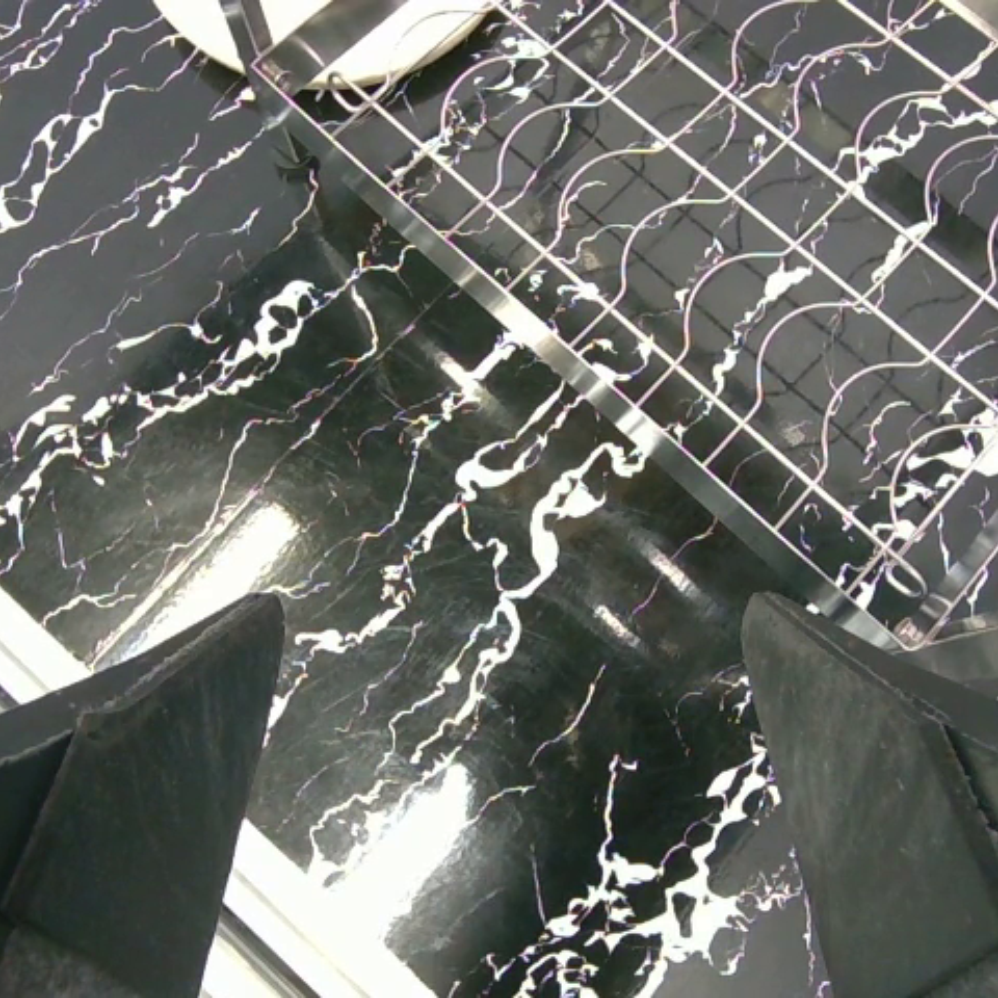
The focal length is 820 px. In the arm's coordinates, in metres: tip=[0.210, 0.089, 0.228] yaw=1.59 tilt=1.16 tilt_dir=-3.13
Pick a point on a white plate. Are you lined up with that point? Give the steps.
White plate: at (402, 42)
Spot straight below the gripper: (508, 692)
Error right in the image ≈ -0.054 m
Error up in the image ≈ 0.339 m
Image right, in the arm's axes = (cos(yaw), sin(yaw)) = (cos(1.59), sin(1.59)) = (-0.019, 1.000)
Image up, in the arm's axes = (-sin(yaw), cos(yaw)) = (-1.000, -0.019)
Move = error right × image right + error up × image up = -0.054 × (-0.019, 1.000) + 0.339 × (-1.000, -0.019) = (-0.338, -0.060) m
Goal = tip + move = (0.210, 0.089) + (-0.338, -0.060) = (-0.128, 0.029) m
Length of the move = √((-0.338)² + (-0.060)²) = 0.343 m
Lined up (within 0.02 m)? 0.343 ≥ 0.02, so no
